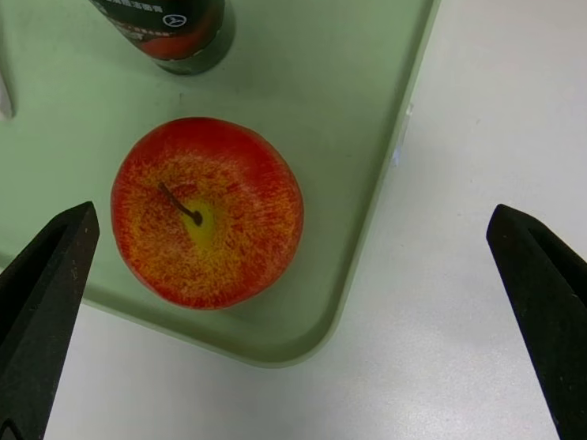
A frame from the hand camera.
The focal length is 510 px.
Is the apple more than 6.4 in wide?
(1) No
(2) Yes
1
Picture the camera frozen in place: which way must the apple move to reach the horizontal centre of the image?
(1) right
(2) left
1
